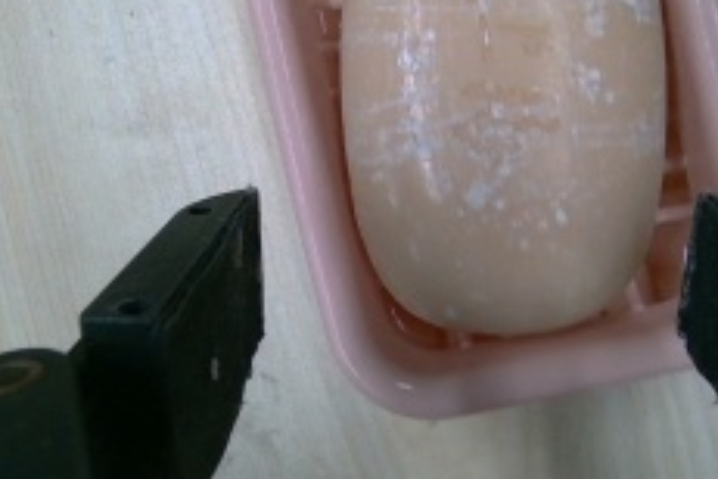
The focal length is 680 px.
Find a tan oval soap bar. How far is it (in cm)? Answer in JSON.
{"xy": [501, 69], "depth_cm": 11.2}
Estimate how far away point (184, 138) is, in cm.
16.2
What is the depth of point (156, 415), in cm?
6.7
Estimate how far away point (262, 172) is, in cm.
16.1
